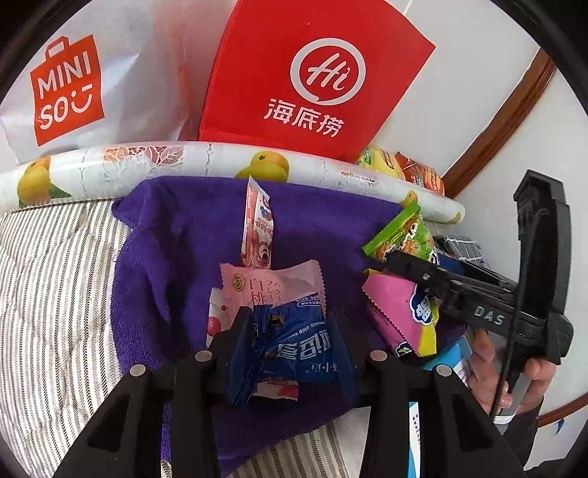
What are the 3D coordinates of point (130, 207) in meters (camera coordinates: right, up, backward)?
(-0.138, 0.041, -0.157)

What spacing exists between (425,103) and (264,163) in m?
0.401

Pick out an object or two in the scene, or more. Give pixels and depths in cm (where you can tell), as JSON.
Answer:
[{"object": "pink peach-cake packet", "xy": [272, 283], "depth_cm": 14.5}, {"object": "green bag", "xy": [404, 232], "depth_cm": 18.7}, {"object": "blue cookie packet", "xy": [294, 346], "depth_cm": 10.2}, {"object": "blue box", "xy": [452, 357], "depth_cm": 14.6}, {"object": "purple towel", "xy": [176, 235], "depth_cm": 16.9}, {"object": "white Miniso bag", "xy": [66, 92]}]

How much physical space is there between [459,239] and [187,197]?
0.481m

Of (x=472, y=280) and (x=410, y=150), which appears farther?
(x=410, y=150)

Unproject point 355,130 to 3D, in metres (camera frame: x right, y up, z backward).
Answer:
(0.084, 0.158, -0.250)

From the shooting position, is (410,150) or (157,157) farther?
(410,150)

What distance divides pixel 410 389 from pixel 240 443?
0.089 m

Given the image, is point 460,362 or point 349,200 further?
point 349,200

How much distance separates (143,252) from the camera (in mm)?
118

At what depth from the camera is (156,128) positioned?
0.566ft

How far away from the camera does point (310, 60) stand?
160 mm

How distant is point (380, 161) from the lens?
354 mm

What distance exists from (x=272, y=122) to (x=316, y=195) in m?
0.098

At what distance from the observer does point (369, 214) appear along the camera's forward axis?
28.3 cm

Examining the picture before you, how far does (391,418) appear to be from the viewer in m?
0.045

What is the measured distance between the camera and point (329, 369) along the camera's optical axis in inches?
3.81

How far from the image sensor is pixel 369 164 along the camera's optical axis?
1.113 ft
